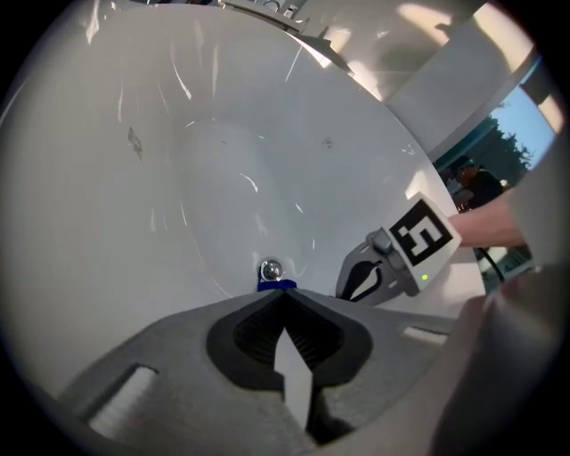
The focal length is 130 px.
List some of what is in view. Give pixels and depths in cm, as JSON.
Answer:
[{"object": "drain", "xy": [271, 269], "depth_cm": 37.5}]

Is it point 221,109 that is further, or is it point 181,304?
point 221,109

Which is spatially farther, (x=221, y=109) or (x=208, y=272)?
(x=221, y=109)

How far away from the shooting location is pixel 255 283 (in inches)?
13.77

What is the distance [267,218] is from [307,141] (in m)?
0.302

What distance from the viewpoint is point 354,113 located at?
307 millimetres

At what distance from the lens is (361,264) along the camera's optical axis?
19.2 cm

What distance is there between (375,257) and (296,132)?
0.479 meters

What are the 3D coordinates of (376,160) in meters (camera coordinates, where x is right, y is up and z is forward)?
(0.249, 0.181, 0.301)

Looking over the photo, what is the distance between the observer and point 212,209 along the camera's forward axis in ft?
1.240

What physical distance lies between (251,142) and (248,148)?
33 millimetres

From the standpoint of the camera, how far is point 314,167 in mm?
412

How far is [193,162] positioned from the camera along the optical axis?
15.66 inches

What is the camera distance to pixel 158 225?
307 millimetres

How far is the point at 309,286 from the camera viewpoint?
379mm

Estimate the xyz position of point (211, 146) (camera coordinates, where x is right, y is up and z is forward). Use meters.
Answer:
(-0.280, 0.312, 0.435)

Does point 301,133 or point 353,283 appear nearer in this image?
point 353,283

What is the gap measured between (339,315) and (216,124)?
69.8 centimetres
